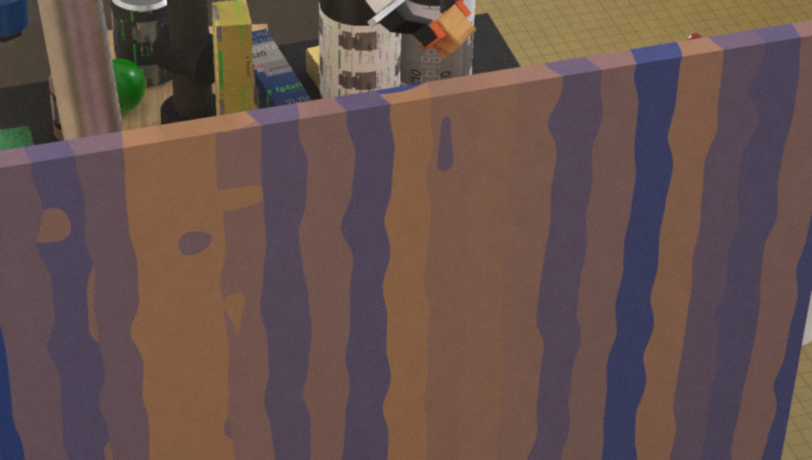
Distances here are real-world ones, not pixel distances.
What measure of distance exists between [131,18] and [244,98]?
8.76 inches

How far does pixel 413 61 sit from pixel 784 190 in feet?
2.202

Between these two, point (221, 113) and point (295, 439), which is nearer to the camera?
point (295, 439)

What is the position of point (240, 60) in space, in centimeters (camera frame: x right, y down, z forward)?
(-16.8, -17.2, 216.9)

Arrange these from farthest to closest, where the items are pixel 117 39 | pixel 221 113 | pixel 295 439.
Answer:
pixel 117 39, pixel 221 113, pixel 295 439

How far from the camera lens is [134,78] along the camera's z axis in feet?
7.665

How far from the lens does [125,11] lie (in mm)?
2343

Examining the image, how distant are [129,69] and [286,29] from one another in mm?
466

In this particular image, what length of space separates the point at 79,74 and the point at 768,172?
57.2 centimetres

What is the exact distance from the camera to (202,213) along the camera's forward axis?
1572mm

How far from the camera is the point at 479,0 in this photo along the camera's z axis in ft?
12.569

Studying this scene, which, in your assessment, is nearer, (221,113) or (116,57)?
(221,113)

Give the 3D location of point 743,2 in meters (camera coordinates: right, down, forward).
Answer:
(0.610, -0.411, 3.843)

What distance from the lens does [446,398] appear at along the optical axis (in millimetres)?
1769

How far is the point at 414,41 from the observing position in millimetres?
2302

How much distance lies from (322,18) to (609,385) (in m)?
0.626

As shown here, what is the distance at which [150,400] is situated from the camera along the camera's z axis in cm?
167.1

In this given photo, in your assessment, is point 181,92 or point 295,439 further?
point 181,92

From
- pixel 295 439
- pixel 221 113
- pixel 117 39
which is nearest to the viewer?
pixel 295 439

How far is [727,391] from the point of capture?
1.870m

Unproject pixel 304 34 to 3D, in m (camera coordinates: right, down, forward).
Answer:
(-0.132, -0.255, 2.785)

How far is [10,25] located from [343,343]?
1.529ft

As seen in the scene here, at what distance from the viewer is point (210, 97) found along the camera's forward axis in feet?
7.559
